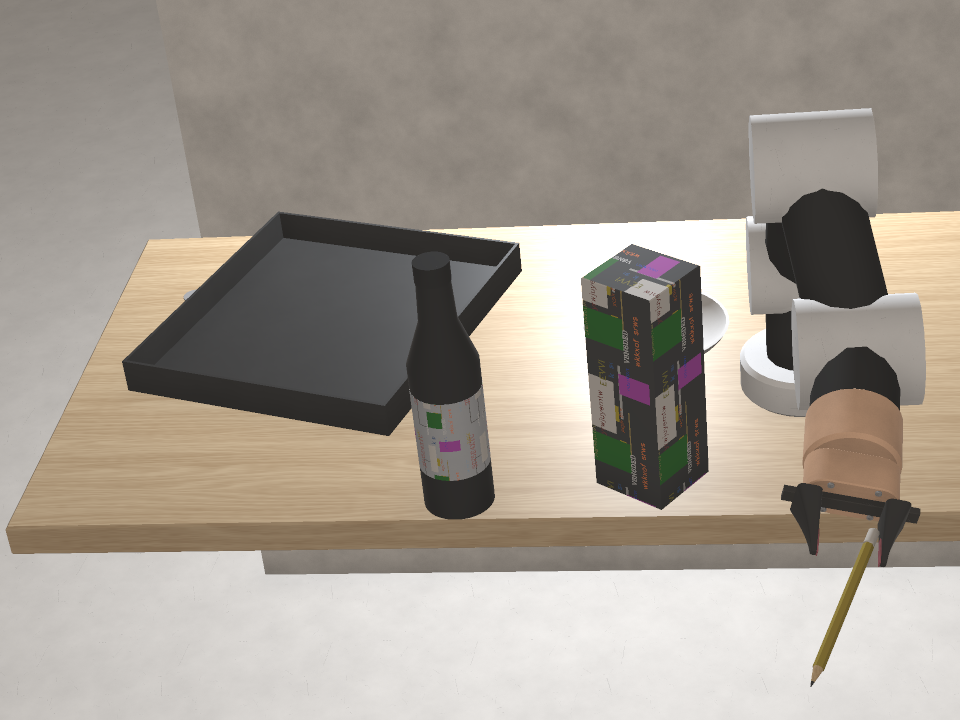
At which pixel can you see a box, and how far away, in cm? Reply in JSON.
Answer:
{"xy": [646, 374], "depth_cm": 159.0}

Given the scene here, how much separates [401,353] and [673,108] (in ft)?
1.748

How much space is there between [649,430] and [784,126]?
0.882 feet

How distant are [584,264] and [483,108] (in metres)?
0.334

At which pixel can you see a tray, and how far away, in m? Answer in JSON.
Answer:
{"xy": [315, 321], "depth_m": 1.965}

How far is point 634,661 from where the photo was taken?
8.049ft

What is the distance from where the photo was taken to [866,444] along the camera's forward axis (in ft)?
4.690

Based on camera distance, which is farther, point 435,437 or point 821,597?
point 821,597

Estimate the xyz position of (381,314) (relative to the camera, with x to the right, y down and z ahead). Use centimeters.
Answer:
(-9.7, -4.5, 196.4)

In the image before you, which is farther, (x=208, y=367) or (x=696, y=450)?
(x=208, y=367)

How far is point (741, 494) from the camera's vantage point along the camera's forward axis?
5.459 ft

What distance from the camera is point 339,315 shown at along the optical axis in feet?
6.465

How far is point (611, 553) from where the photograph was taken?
2.594 meters

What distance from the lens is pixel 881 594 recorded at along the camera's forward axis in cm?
251.7

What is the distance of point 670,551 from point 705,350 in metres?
0.815

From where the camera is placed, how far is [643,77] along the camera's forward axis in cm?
223.2

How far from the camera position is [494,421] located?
5.876 ft

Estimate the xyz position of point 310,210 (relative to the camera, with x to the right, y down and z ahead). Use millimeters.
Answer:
(-200, -176, 2366)

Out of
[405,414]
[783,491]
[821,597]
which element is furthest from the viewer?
[821,597]
